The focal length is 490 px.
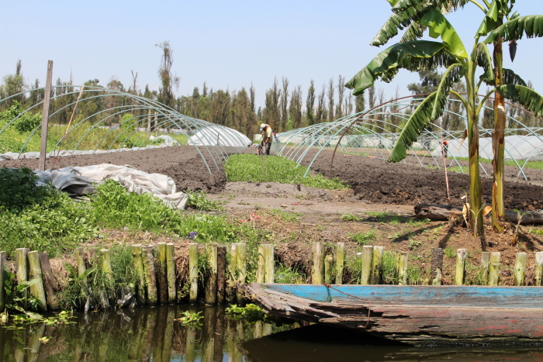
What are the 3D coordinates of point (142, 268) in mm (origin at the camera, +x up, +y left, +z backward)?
(-1015, 1496, -5707)

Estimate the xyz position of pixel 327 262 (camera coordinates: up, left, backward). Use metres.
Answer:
(-1.00, -0.69, -6.03)

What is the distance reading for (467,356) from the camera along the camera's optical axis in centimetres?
484

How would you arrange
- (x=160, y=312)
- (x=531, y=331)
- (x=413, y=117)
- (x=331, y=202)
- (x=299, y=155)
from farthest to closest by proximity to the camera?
(x=299, y=155) → (x=331, y=202) → (x=413, y=117) → (x=160, y=312) → (x=531, y=331)

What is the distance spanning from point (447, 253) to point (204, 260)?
3386 mm

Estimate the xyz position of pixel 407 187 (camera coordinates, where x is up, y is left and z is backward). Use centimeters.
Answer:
(-17, -376, -1360)

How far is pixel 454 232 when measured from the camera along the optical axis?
7695 millimetres

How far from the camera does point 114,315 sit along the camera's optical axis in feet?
18.3

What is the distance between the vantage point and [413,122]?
7242mm

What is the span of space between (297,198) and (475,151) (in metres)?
4.97

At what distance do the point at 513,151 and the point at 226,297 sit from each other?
30.5 metres

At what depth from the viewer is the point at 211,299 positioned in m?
5.95

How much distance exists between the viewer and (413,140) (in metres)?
7.38

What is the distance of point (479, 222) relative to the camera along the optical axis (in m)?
7.31

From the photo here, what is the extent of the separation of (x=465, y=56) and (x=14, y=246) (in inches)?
264

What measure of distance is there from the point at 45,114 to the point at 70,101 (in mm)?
26442

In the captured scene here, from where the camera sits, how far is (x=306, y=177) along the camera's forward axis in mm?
14875

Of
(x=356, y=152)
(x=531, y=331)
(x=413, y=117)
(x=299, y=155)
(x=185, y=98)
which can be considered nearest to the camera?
(x=531, y=331)

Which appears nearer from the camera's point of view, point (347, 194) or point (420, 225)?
point (420, 225)

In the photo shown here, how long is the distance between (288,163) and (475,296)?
13.9m

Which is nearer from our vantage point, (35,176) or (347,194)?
(35,176)

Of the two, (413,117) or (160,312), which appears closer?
(160,312)

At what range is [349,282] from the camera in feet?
20.1
